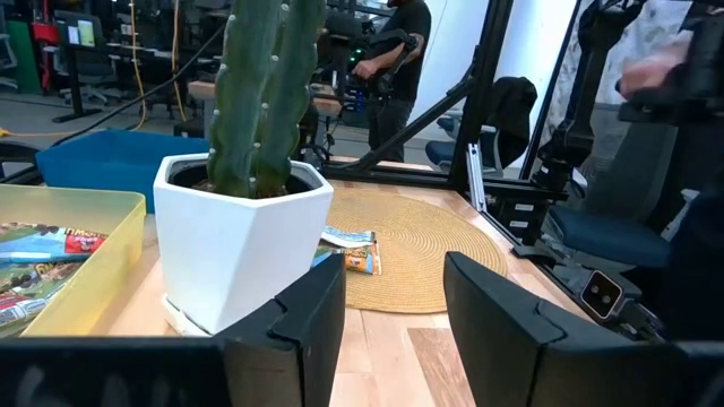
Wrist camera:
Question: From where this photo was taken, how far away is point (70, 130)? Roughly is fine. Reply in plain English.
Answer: Depth: 3.2 meters.

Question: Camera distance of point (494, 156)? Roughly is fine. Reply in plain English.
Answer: Somewhere near 2.7 meters.

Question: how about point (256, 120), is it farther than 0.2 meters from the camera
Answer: yes

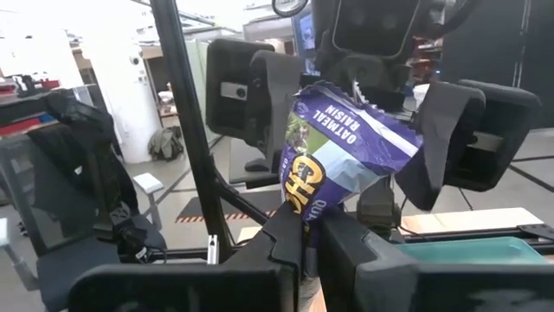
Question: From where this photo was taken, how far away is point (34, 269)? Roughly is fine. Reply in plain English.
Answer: Depth: 1.3 meters.

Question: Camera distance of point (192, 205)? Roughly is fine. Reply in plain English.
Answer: Somewhere near 2.8 meters.

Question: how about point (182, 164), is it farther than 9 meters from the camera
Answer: no

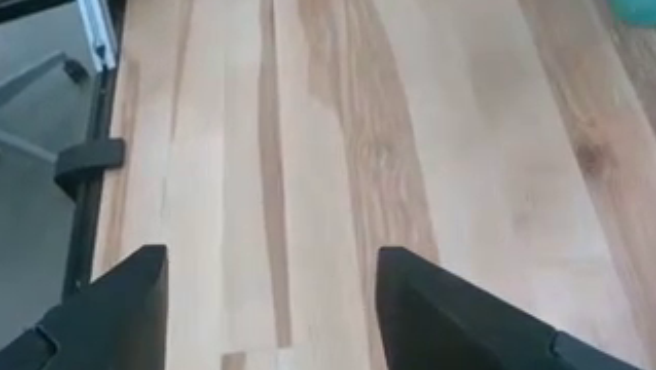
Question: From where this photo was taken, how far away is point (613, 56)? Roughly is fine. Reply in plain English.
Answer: Depth: 0.5 meters.

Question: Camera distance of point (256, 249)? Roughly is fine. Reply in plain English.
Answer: Somewhere near 0.4 meters.

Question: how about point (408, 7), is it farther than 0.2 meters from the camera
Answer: yes

